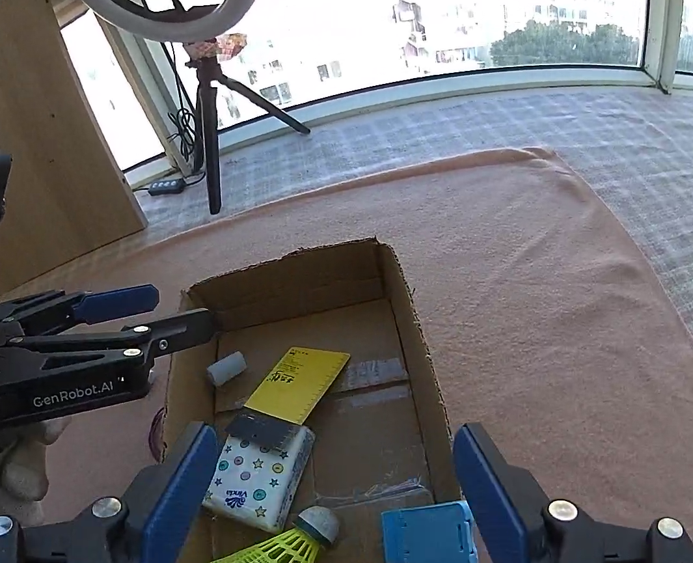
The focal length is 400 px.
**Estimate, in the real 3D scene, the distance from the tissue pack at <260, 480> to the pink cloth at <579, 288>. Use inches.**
11.6 inches

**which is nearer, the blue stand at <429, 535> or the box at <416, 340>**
the blue stand

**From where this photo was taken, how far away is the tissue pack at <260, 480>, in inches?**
8.8 inches

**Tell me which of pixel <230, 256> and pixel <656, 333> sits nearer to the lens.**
pixel <656, 333>

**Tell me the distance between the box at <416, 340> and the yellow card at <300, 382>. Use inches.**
3.6 inches

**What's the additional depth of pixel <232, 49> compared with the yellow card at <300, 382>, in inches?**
5.3 inches

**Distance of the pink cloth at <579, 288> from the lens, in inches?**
12.1 inches

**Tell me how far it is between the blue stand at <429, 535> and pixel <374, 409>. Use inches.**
4.4 inches

